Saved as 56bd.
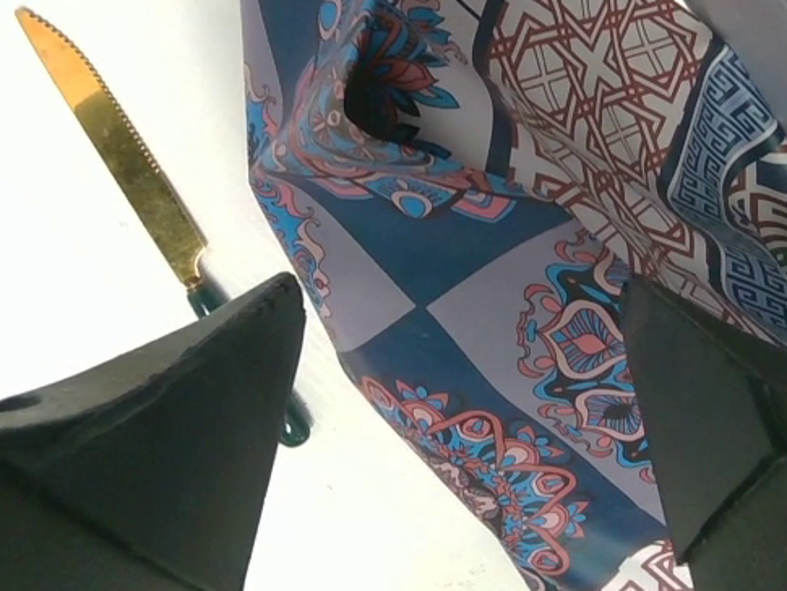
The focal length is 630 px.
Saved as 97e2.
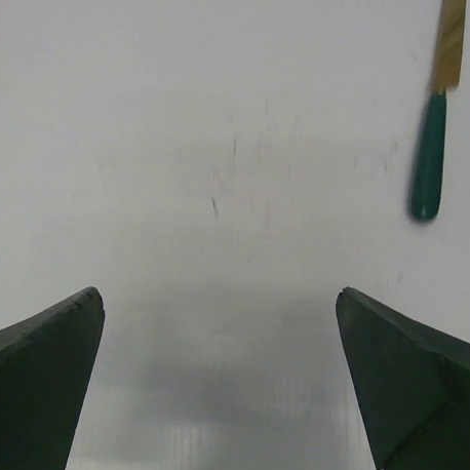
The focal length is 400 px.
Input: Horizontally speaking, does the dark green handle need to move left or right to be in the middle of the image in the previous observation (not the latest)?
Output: right
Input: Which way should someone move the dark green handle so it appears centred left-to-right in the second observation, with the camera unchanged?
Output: left
